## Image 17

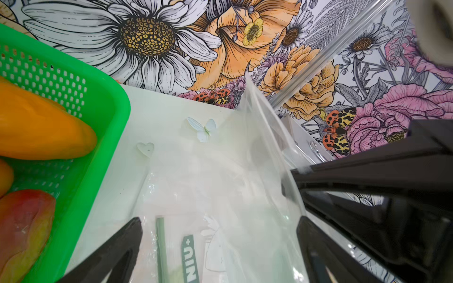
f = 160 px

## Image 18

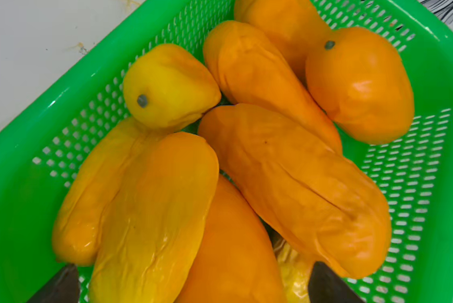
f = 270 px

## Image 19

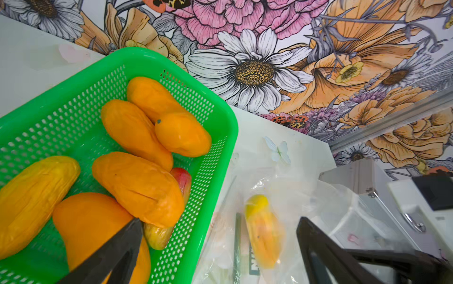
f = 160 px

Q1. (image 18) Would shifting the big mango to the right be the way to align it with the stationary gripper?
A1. Yep

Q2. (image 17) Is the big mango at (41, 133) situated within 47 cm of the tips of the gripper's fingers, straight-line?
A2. Yep

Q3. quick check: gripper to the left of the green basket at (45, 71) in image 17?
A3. Nope

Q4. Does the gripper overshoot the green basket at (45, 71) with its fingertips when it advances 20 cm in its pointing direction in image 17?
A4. Yep

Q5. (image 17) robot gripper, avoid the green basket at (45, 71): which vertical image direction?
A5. Down

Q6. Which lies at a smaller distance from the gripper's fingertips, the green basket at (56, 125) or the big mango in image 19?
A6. The big mango

